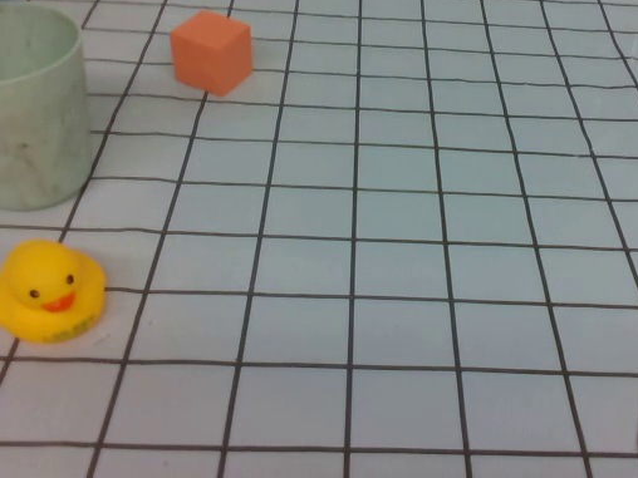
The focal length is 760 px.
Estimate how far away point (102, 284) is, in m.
0.339
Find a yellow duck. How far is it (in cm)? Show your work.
Position in the image: (52, 284)
Opposite edges: (52, 242), (52, 341)
Span in pixels = 341 - 242 = 99 px
Real span ~ 4.2 cm
Depth = focal length * real span / span in pixels = 760 * 4.2 / 99 = 32.2 cm
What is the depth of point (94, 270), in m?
0.339
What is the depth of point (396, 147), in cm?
45.6
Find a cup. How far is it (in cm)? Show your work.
Position in the image: (45, 152)
Opposite edges: (45, 8), (45, 206)
Span in pixels = 206 - 8 = 198 px
Real span ~ 10.1 cm
Depth = focal length * real span / span in pixels = 760 * 10.1 / 198 = 38.8 cm
